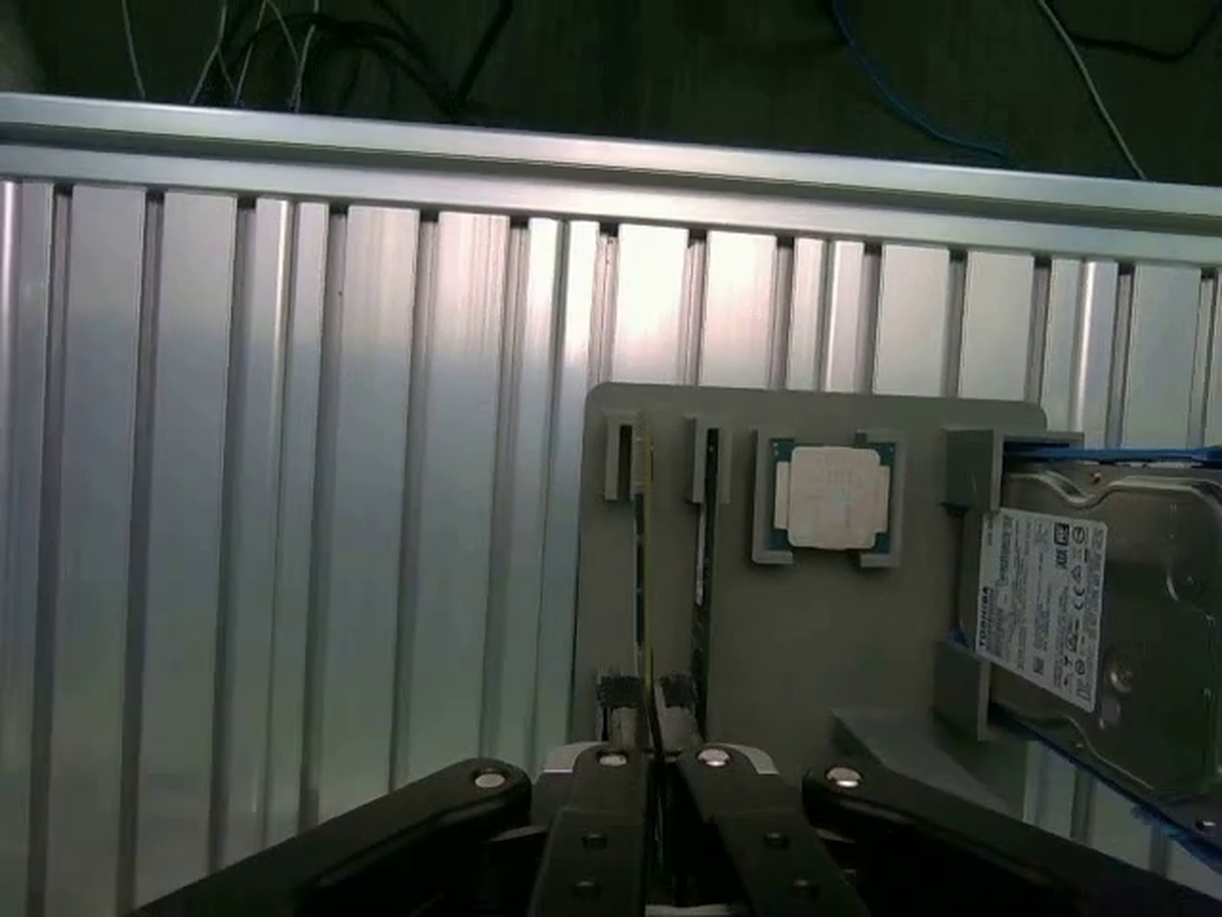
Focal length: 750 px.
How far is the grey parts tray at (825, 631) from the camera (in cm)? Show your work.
Physical span ≈ 16.8 cm
Edge pixels: (799, 773), (816, 395)
Span in the image = sqrt((816 - 799)^2 + (773 - 395)^2) = 378 px
Depth = focal length * physical span / span in the image = 750 * 16.8 / 378 = 33.3 cm
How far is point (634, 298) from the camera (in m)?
0.337
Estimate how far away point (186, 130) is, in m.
0.328
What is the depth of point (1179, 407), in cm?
34.7
